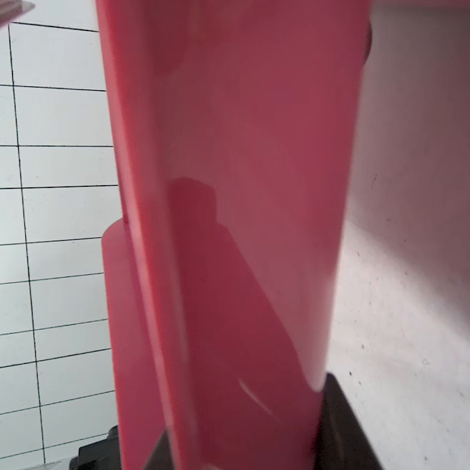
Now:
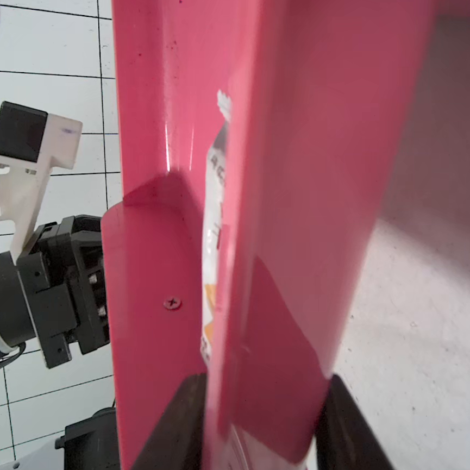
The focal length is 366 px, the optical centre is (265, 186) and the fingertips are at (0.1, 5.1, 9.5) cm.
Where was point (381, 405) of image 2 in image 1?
[392, 450]
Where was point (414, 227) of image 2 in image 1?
[426, 251]
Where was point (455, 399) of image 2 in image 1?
out of view
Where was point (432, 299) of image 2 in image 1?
[445, 334]
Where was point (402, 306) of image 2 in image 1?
[414, 339]
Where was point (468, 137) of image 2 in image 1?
out of view
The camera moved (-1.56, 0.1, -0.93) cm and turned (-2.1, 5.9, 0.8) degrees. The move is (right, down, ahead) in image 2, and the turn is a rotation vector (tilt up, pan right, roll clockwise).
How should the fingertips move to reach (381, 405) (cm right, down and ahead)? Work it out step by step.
In image 1: (392, 450)
Lens distortion: small
Without the rotation = (392, 450) rotated by (2.1, -5.9, -0.8) degrees = (352, 421)
Disparity in x = 352 − 381 = -29 px
Pixels from centre = 352 − 265 = 87 px
Depth = (focal length × move right − pixels from centre × move ahead) / disparity = (366 × (-1.56) − 87 × (-0.93)) / (-29) = (-570.96 − (-80.91)) / (-29) = -490.05 / (-29) = 16.9 cm
Right of the camera ≈ 5.4 cm
Down from the camera ≈ 9.4 cm
Offset = (right, down, depth) − fingertips = (5.4, 9.4, 16.9) − (0.1, 5.1, 9.5) = (5.3, 4.3, 7.4) cm
If I closed now, would that point be between the fingertips? no
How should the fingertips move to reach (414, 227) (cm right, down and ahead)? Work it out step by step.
In image 1: (426, 251)
Lens distortion: small
Without the rotation = (426, 251) rotated by (2.1, -5.9, -0.8) degrees = (383, 233)
Disparity in x = 383 − 414 = -31 px
Pixels from centre = 383 − 265 = 118 px
Depth = (focal length × move right − pixels from centre × move ahead) / disparity = (366 × (-1.56) − 118 × (-0.93)) / (-31) = (-570.96 − (-109.74)) / (-31) = -461.22 / (-31) = 14.9 cm
Right of the camera ≈ 6.1 cm
Down from the camera ≈ 1.5 cm
Offset = (right, down, depth) − fingertips = (6.1, 1.5, 14.9) − (0.1, 5.1, 9.5) = (6.0, -3.6, 5.4) cm
If I closed now, would that point be between the fingertips? no
